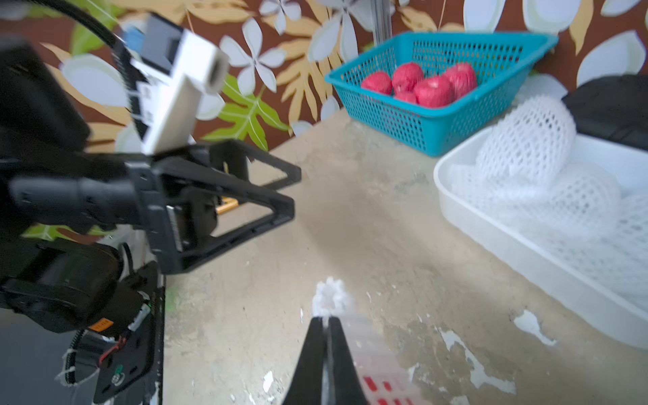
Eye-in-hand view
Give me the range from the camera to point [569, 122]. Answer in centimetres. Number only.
23.4
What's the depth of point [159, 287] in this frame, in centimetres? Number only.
39.6
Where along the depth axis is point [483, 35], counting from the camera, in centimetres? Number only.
43.3
